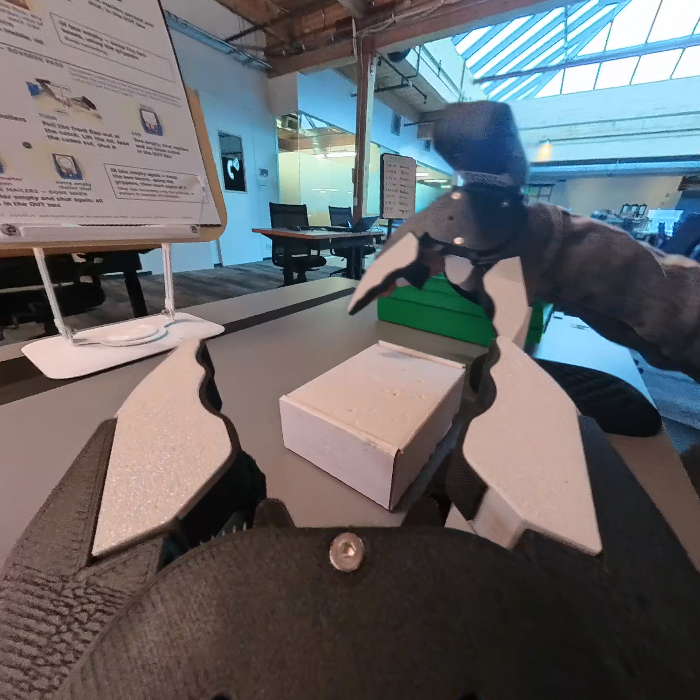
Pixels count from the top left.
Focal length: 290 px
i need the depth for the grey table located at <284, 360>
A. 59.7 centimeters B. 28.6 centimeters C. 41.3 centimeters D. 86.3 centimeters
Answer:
C
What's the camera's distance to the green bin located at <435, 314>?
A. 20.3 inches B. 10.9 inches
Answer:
A
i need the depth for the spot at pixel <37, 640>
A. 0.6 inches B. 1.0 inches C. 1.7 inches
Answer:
C
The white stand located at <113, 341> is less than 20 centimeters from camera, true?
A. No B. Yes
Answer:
A
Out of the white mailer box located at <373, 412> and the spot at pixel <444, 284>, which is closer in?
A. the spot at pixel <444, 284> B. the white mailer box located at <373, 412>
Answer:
B
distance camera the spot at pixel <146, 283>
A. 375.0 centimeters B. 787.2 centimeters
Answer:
A
